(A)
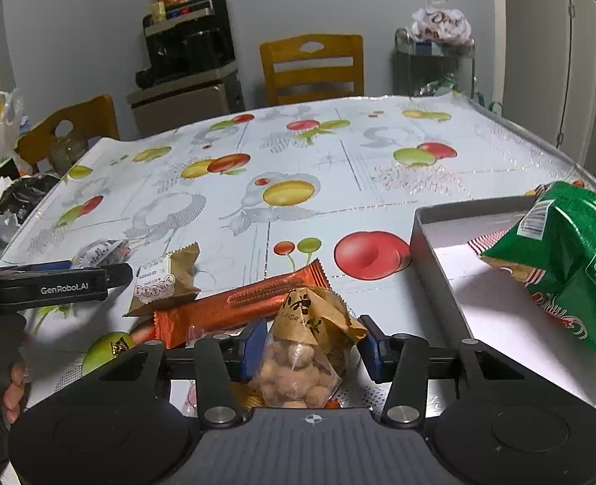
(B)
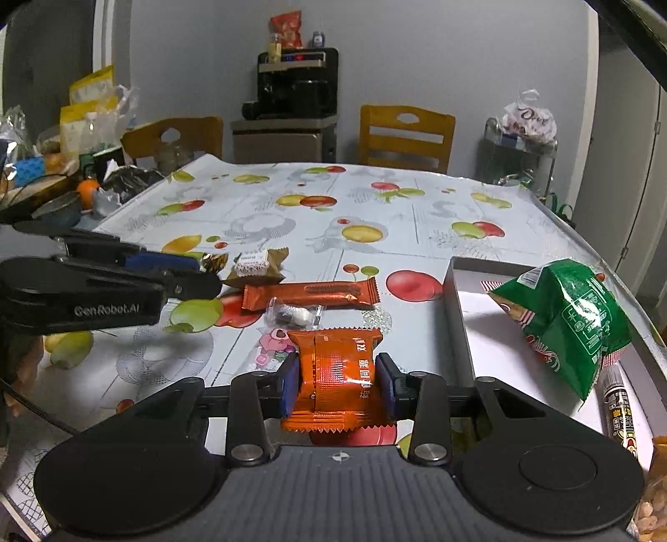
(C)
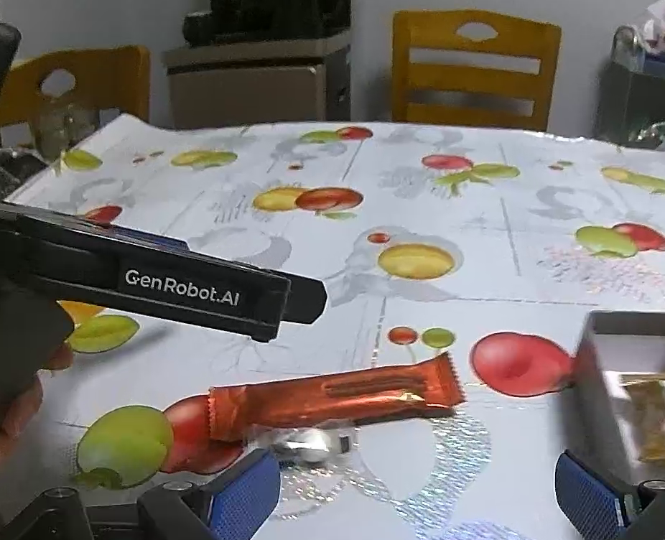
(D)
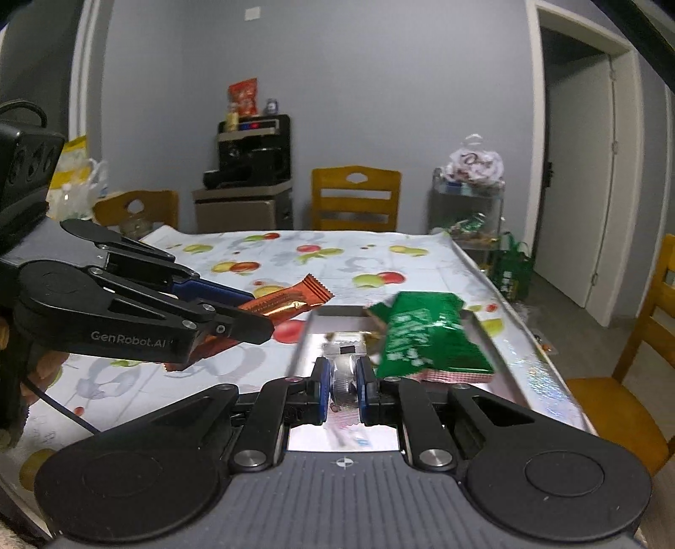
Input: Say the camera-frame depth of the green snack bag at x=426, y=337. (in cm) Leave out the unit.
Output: 25.8
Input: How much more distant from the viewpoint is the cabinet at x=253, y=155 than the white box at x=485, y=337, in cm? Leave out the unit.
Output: 108.6
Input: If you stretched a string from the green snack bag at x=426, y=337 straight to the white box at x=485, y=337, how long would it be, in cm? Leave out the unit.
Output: 9.3
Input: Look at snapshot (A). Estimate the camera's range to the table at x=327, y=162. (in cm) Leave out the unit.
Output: 36.9
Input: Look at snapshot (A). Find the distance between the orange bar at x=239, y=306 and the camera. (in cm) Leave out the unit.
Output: 19.4
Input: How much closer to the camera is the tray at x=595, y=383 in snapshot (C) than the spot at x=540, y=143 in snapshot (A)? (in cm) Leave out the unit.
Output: 8.5
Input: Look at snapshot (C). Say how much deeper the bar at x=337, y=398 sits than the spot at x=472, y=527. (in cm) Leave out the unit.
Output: 5.6
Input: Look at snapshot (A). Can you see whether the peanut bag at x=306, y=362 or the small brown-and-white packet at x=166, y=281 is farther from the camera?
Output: small brown-and-white packet
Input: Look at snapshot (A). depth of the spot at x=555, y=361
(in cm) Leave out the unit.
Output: 12.6
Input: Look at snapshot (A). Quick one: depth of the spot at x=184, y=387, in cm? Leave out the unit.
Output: 16.4
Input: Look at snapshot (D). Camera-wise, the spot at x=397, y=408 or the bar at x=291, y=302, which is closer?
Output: spot at x=397, y=408
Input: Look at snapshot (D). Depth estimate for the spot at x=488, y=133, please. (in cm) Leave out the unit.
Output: 137.2
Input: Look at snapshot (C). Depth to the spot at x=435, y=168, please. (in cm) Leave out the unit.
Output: 55.4
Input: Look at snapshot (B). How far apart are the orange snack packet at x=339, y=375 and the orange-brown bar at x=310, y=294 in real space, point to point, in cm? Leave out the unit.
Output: 14.9
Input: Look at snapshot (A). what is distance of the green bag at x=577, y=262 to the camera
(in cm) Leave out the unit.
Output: 11.5
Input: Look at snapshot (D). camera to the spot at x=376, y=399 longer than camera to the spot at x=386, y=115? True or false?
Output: false
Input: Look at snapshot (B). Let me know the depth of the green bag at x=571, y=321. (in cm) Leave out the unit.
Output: 17.3
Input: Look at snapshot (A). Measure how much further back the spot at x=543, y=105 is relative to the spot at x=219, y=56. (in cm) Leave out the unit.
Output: 50.9
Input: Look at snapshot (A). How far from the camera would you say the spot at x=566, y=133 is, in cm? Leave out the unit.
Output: 152.7
